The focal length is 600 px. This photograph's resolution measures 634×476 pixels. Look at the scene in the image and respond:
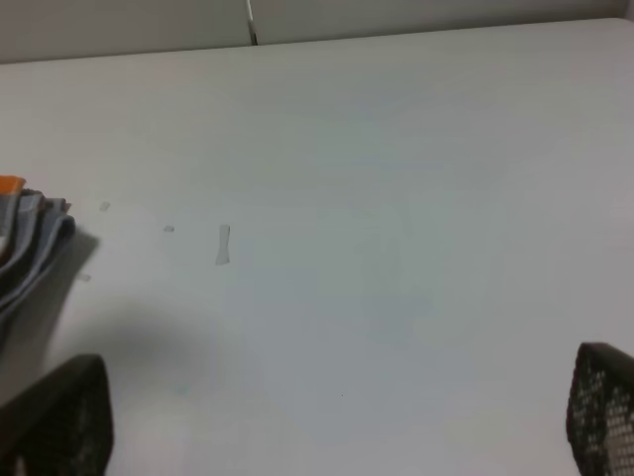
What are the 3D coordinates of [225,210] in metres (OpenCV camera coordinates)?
(-0.079, -0.024, 0.507)

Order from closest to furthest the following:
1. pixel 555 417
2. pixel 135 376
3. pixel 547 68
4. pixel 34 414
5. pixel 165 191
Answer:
pixel 34 414, pixel 555 417, pixel 135 376, pixel 165 191, pixel 547 68

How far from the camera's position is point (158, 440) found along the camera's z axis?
38.0 centimetres

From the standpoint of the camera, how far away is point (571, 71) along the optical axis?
605 mm

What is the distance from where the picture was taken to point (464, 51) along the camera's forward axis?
0.640m

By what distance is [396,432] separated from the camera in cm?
37.2

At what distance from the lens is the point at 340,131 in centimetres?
56.6

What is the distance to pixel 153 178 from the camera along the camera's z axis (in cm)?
53.5

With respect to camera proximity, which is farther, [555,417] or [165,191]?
[165,191]

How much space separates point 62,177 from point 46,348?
0.178 meters

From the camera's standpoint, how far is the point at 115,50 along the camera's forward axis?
2.219ft

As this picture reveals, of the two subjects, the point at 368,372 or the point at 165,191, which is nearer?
the point at 368,372

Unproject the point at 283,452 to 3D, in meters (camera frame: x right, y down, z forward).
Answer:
(-0.021, 0.130, 0.370)

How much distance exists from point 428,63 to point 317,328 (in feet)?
1.108

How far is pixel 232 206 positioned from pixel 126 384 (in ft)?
0.560

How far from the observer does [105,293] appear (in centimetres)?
45.5

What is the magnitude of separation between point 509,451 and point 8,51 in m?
0.650
